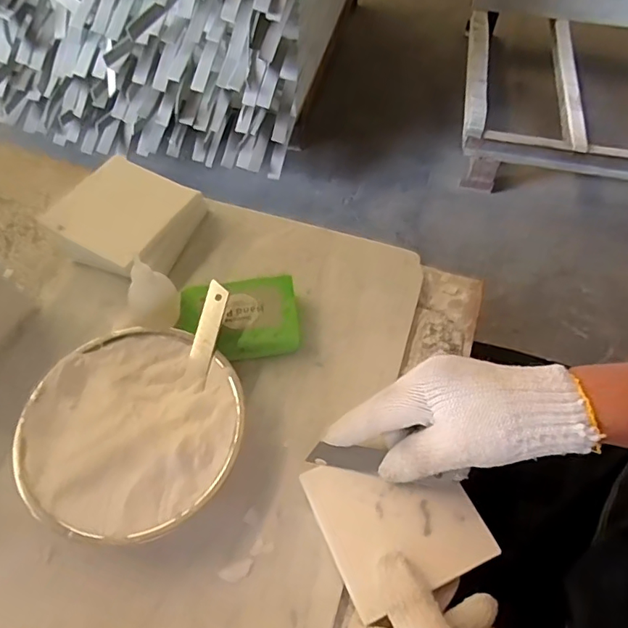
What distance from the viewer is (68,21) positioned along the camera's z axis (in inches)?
54.81

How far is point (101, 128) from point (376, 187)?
877 millimetres

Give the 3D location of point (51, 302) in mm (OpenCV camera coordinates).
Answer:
(-235, -11, 457)

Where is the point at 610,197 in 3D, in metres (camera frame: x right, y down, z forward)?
(0.949, -0.373, 1.637)

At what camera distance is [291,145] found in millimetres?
1767

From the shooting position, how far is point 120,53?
139.1cm

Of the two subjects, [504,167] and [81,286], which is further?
[504,167]

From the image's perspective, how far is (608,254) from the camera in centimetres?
156.0

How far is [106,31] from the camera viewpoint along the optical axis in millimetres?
1363

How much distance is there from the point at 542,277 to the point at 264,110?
37.46 inches

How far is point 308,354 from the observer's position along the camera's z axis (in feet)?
1.366

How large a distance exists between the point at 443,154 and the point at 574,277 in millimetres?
576

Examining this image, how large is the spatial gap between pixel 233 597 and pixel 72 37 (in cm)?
157.0

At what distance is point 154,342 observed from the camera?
0.385 metres

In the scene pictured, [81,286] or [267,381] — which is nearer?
[267,381]

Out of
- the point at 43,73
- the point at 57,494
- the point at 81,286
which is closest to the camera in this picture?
the point at 57,494

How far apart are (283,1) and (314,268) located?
41.34 inches

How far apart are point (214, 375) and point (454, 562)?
0.203m

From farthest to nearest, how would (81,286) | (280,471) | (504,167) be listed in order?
(504,167), (81,286), (280,471)

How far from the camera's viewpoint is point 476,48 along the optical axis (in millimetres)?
1686

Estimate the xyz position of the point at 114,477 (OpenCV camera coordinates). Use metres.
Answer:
(-0.128, 0.105, 0.327)

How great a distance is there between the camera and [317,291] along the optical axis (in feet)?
1.500

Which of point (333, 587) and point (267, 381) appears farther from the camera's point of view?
point (267, 381)
